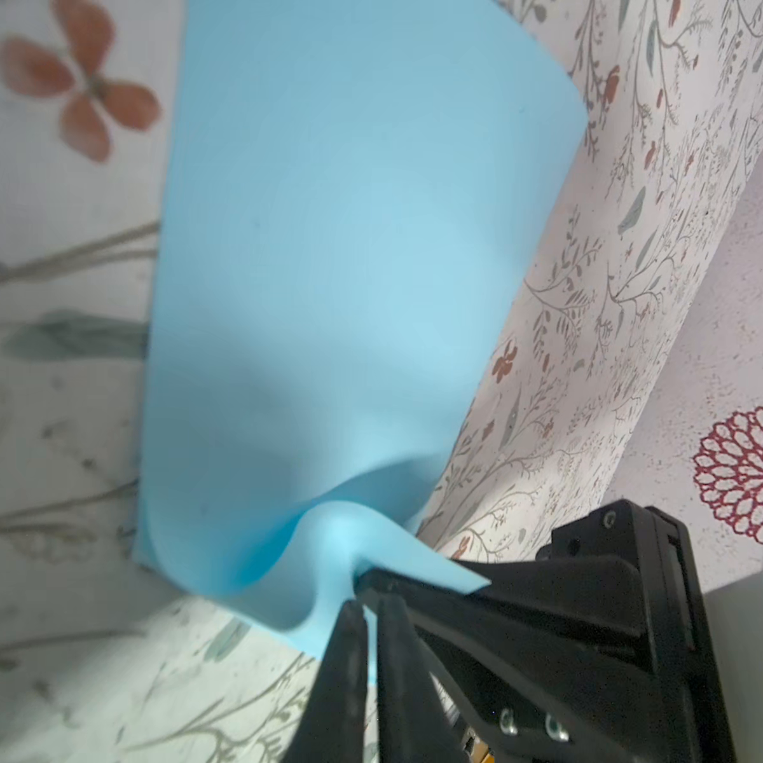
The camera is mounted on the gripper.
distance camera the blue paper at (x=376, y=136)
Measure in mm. 79
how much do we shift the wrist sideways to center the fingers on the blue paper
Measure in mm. right 1
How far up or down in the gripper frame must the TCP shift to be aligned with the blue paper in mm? up 90
